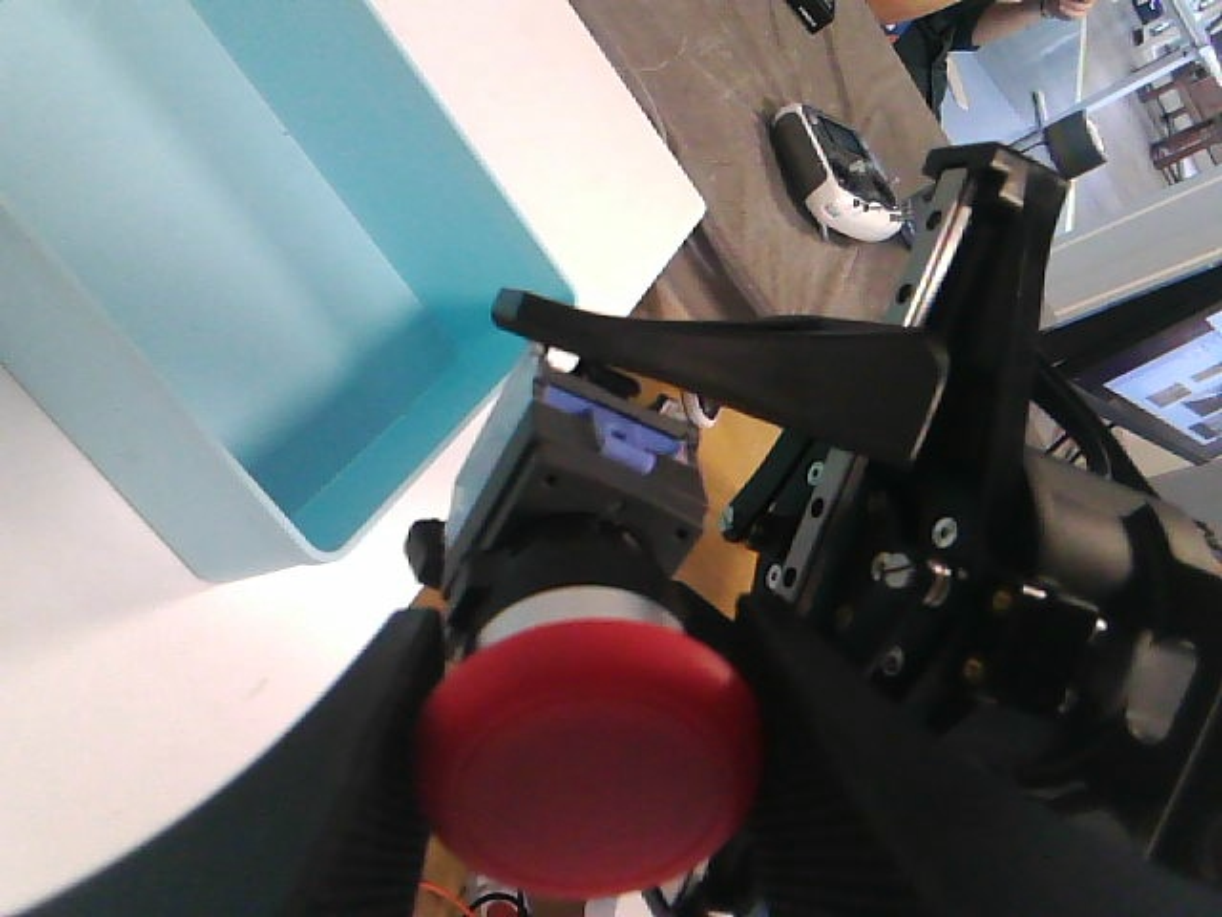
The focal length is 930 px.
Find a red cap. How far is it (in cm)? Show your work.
Position in the image: (587, 749)
Opposite edges: (419, 758), (758, 758)
Size in the image = 758 − 419 = 339 px
Physical size ≈ 3.6 cm
Distance from the camera = focal length × physical size / size in the image = 930 × 3.6 / 339 = 9.9 cm
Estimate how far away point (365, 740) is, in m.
0.083
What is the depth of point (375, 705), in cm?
9.0
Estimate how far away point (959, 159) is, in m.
0.184
